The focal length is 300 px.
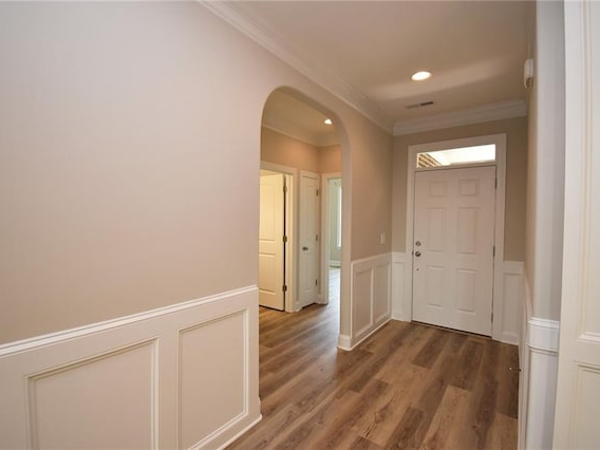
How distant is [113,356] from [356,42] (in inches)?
93.7

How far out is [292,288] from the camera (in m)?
4.37

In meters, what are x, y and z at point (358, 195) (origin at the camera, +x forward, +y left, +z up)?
(3.22, -0.62, 0.31)

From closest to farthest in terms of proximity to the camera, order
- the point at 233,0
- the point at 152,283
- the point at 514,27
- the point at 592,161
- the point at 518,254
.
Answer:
the point at 592,161, the point at 152,283, the point at 233,0, the point at 514,27, the point at 518,254

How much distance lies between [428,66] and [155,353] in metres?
2.81

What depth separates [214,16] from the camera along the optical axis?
1.66 metres

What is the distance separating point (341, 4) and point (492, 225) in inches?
114

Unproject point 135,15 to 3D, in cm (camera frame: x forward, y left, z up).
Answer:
(130, 72, 92)

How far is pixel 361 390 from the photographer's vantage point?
2415mm

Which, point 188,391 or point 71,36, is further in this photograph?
point 188,391

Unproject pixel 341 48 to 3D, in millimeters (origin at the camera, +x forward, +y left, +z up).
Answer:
(2221, -303, 1296)

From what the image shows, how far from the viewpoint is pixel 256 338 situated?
1.95 m

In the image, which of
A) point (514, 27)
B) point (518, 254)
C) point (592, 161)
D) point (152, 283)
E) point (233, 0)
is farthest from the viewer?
point (518, 254)

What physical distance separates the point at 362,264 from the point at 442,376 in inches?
48.7

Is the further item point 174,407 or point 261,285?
point 261,285

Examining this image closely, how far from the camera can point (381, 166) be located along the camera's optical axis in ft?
12.3

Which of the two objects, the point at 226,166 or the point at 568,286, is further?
the point at 226,166

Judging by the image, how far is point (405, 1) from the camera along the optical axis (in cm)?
175

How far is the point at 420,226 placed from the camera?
3900mm

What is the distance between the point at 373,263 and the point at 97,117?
10.0 ft

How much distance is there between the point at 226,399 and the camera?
1772 mm

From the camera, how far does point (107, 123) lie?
3.95ft

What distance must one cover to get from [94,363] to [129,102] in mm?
1095
